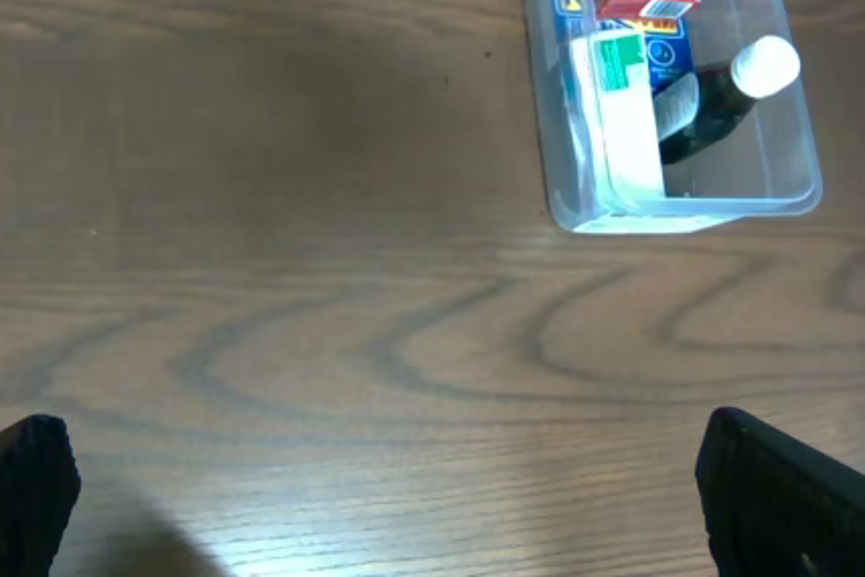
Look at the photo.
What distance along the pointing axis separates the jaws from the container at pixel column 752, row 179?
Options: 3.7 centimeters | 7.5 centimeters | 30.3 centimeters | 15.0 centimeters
30.3 centimeters
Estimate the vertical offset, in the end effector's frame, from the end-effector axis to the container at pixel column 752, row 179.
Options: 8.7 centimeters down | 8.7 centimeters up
8.7 centimeters down
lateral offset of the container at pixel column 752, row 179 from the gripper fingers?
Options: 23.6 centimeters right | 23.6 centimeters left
23.6 centimeters right
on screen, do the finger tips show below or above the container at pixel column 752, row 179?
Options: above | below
below
